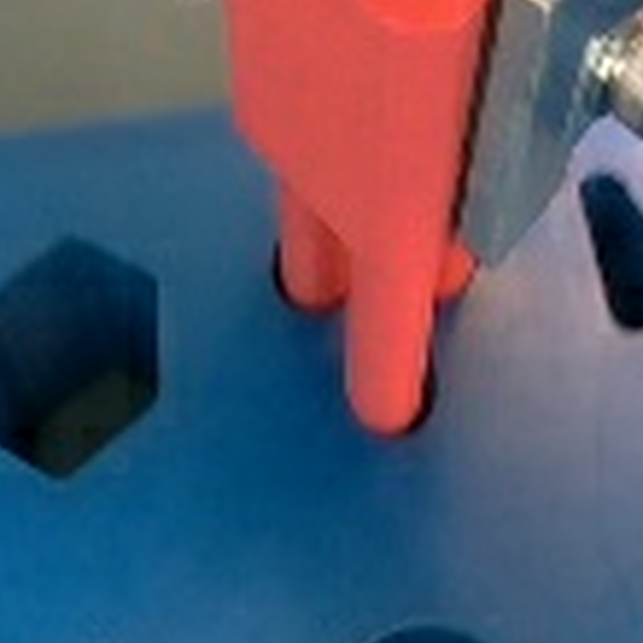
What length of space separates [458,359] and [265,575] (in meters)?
0.052

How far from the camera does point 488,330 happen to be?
194 millimetres

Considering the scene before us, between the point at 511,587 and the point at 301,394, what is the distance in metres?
0.050

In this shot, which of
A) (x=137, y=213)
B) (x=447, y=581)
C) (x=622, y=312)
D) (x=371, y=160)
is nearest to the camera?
(x=371, y=160)

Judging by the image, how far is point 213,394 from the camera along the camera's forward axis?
189 millimetres

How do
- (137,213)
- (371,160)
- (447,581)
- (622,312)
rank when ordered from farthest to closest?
(622,312) → (137,213) → (447,581) → (371,160)

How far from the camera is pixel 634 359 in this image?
0.192 metres

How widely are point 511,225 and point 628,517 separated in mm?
67

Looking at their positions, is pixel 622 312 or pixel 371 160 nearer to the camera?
pixel 371 160

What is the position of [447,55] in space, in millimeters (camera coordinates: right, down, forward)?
(15, -25, 112)

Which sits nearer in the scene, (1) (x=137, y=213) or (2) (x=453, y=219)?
(2) (x=453, y=219)

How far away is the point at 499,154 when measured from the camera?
124 mm

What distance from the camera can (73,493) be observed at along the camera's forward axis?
18.1 centimetres

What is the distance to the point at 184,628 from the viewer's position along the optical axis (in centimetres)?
17.1

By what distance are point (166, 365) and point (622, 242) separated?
0.351ft

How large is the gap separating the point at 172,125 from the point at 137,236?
0.079ft

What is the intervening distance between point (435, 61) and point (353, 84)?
13 millimetres

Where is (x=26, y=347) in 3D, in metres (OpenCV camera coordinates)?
(-0.069, 0.004, 0.213)

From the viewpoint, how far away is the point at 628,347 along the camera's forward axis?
19.3 cm

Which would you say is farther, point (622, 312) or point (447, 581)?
point (622, 312)

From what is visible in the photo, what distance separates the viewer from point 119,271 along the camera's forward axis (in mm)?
205

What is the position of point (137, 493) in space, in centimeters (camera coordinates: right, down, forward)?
(-3.6, 2.5, 18.1)

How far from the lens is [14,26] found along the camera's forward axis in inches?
11.46
